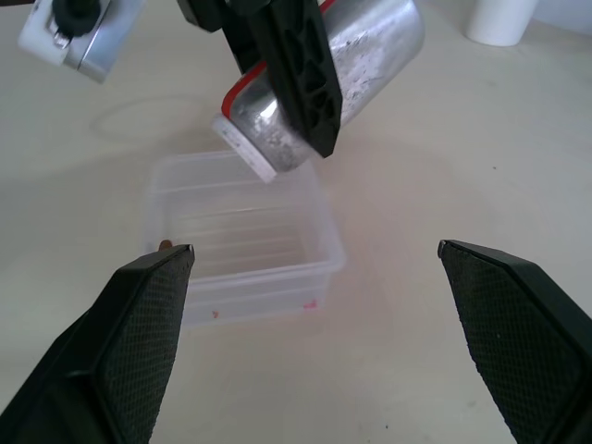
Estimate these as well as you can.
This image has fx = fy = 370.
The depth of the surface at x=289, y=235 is 23.6cm.
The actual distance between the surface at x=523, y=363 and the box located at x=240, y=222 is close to 19.4cm.
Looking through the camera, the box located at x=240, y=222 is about 24.4cm away.
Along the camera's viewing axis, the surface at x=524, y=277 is 7.1cm out.
